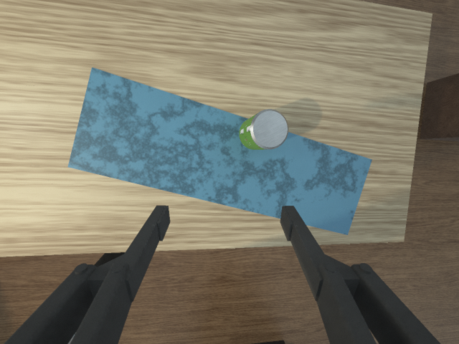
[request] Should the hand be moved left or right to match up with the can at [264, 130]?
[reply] My answer: right.
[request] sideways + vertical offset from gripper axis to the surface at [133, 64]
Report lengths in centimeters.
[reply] Move 19.3 centimetres to the left and 12.1 centimetres up.
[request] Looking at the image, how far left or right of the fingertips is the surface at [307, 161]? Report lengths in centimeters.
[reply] For the surface at [307, 161]: 20.2 centimetres to the right.
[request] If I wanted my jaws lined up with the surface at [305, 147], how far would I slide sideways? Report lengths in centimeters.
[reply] Approximately 19.5 centimetres to the right.
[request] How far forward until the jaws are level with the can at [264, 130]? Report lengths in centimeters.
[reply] About 25.7 centimetres along the axis.
